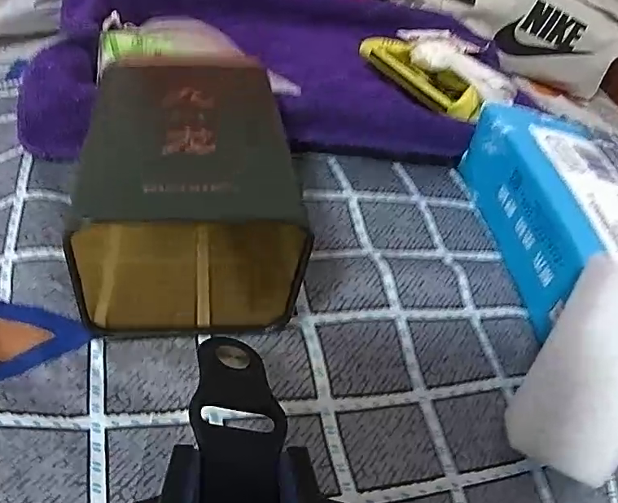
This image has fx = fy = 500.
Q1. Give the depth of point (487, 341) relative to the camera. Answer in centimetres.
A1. It's roughly 22.3 cm from the lens.

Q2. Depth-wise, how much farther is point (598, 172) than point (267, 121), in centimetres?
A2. Estimated 6.3 cm.

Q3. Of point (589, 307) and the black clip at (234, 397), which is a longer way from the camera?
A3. Looks like point (589, 307).

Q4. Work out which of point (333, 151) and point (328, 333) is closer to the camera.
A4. Point (328, 333), by the look of it.

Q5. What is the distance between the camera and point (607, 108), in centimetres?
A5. I'd estimate 56.3 cm.

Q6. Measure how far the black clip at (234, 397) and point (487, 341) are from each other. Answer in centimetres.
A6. That's roughly 14.3 cm.

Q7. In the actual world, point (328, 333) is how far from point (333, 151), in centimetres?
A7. Around 12.6 cm.

